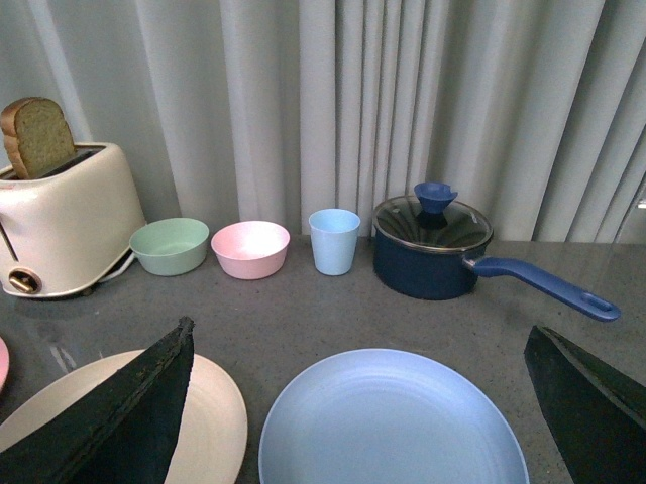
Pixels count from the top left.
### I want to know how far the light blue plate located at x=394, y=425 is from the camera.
38.5 centimeters

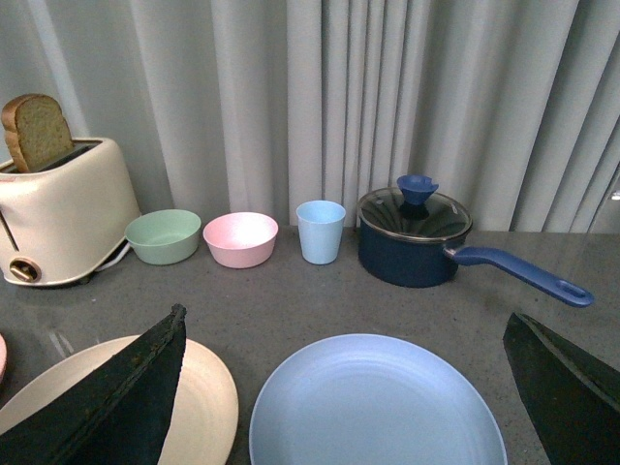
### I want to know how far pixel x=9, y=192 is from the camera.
46.2 centimeters

